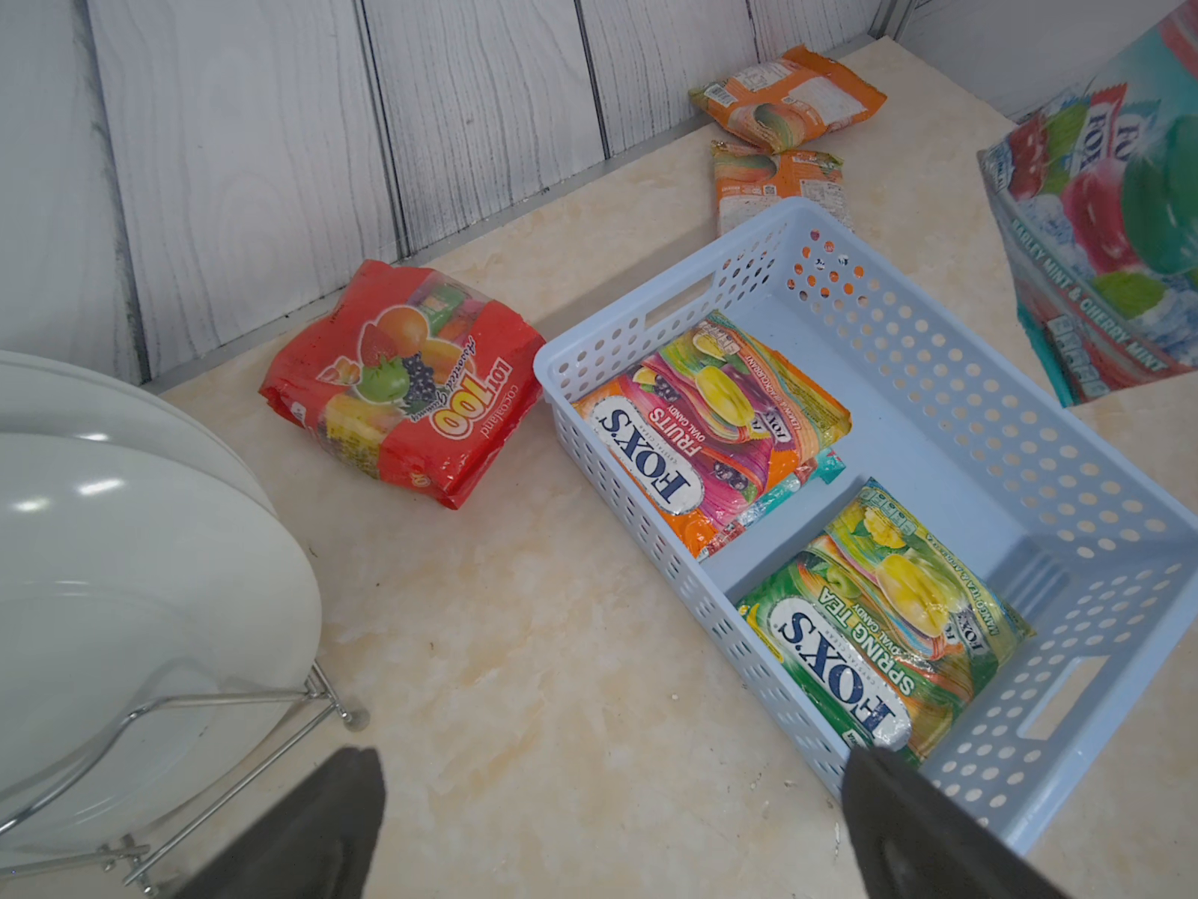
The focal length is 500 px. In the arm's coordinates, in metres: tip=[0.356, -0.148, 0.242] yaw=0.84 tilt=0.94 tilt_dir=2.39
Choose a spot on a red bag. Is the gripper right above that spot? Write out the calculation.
Red bag: at (408, 379)
Spot straight below the gripper: (583, 748)
Offset right in the picture ≈ -0.120 m
Offset up in the picture ≈ 0.206 m
Picture right, in the arm's axes = (cos(yaw), sin(yaw)) = (cos(0.84), sin(0.84)) = (0.667, 0.745)
Picture up, in the arm's axes = (-sin(yaw), cos(yaw)) = (-0.745, 0.667)
Move = offset right × picture right + offset up × picture up = -0.120 × (0.667, 0.745) + 0.206 × (-0.745, 0.667) = (-0.234, 0.048) m
New position = tip + move = (0.356, -0.148) + (-0.234, 0.048) = (0.122, -0.100) m
Distance to move = √((-0.234)² + 0.048²) = 0.239 m
Lined up (within 0.02 m)? 0.239 ≥ 0.02, so no
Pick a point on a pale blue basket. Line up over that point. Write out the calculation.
Pale blue basket: at (1107, 563)
Spot straight below the gripper: (583, 748)
Offset right in the picture ≈ 0.338 m
Offset up in the picture ≈ 0.100 m
Picture right, in the arm's axes = (cos(yaw), sin(yaw)) = (cos(0.84), sin(0.84)) = (0.667, 0.745)
Picture up, in the arm's axes = (-sin(yaw), cos(yaw)) = (-0.745, 0.667)
Move = offset right × picture right + offset up × picture up = 0.338 × (0.667, 0.745) + 0.100 × (-0.745, 0.667) = (0.151, 0.319) m
New position = tip + move = (0.356, -0.148) + (0.151, 0.319) = (0.507, 0.171) m
Distance to move = √(0.151² + 0.319²) = 0.353 m
Lined up to begin with (within 0.02 m)? 0.353 ≥ 0.02, so no
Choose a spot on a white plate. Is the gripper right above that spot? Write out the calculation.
White plate: at (83, 582)
Spot straight below the gripper: (583, 748)
Offset right in the picture ≈ -0.174 m
Offset up in the picture ≈ 0.049 m
Picture right, in the arm's axes = (cos(yaw), sin(yaw)) = (cos(0.84), sin(0.84)) = (0.667, 0.745)
Picture up, in the arm's axes = (-sin(yaw), cos(yaw)) = (-0.745, 0.667)
Move = offset right × picture right + offset up × picture up = -0.174 × (0.667, 0.745) + 0.049 × (-0.745, 0.667) = (-0.153, -0.097) m
New position = tip + move = (0.356, -0.148) + (-0.153, -0.097) = (0.203, -0.245) m
Distance to move = √((-0.153)² + (-0.097)²) = 0.181 m
Lined up (within 0.02 m)? 0.181 ≥ 0.02, so no
